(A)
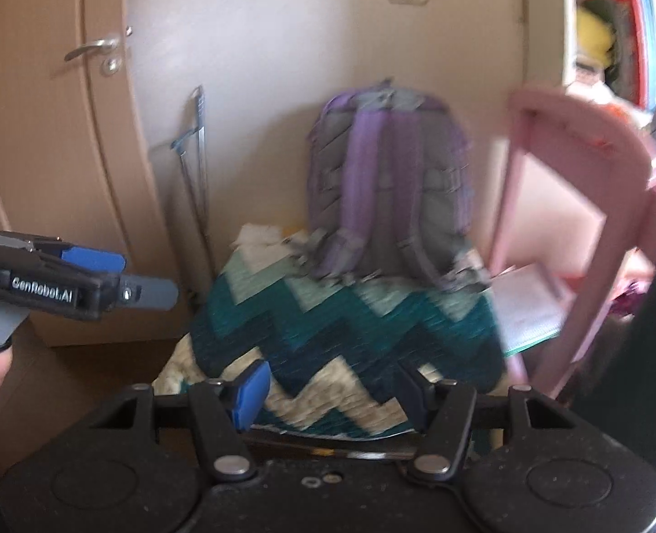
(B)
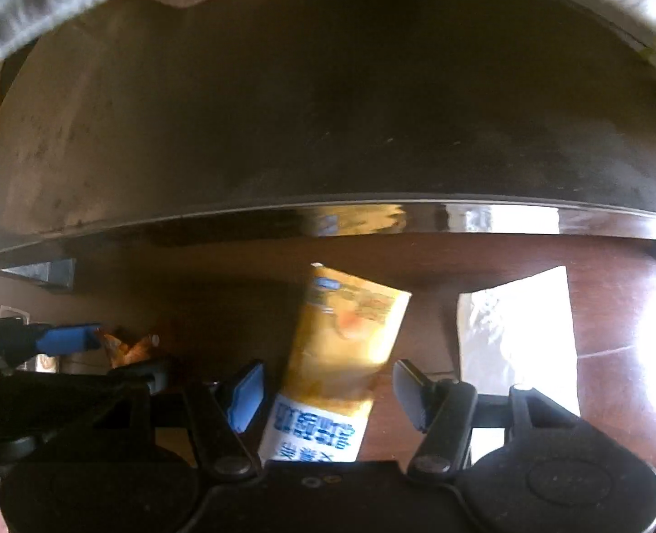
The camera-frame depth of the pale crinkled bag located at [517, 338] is 0.17m.
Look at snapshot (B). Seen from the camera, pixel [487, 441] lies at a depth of 0.16m.
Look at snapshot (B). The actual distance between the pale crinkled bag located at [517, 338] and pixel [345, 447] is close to 0.11m.
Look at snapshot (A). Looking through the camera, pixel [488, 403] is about 0.08m away.
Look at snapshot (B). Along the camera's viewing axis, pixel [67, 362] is 0.20m out.
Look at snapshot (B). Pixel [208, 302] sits 0.20m from the camera.
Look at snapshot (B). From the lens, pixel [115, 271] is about 0.21m away.
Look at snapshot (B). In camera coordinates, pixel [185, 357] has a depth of 0.20m.
